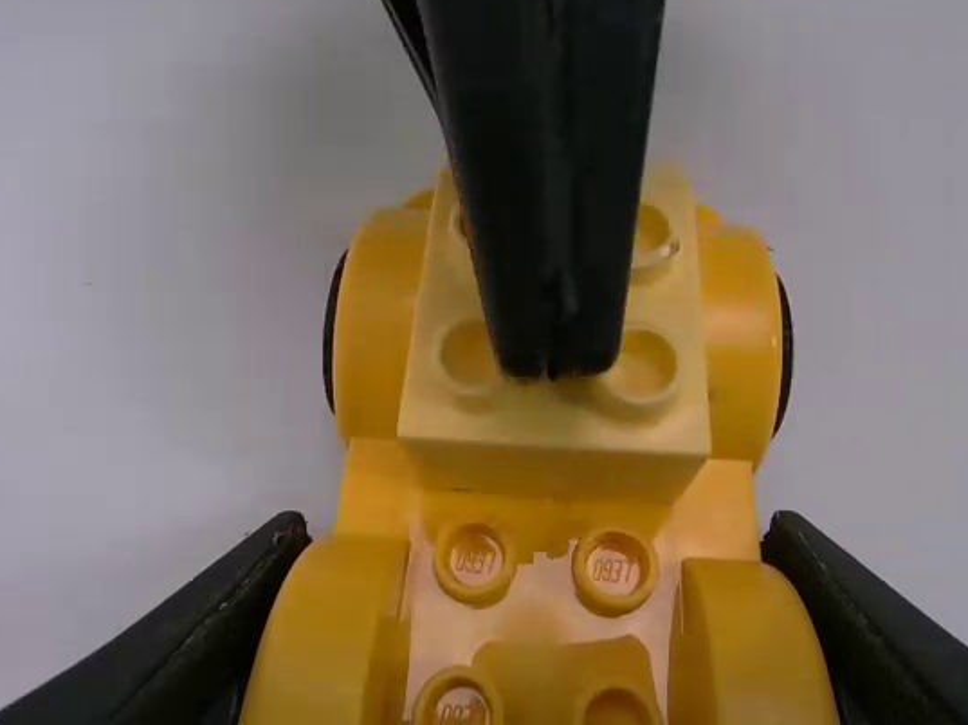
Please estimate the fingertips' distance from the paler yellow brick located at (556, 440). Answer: 31 millimetres
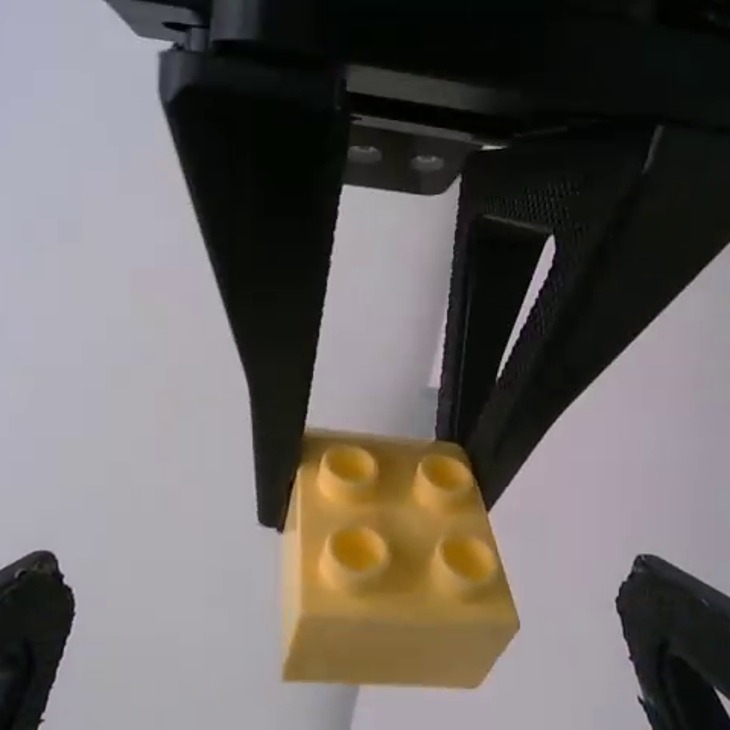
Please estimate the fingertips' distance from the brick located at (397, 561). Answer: 17 millimetres
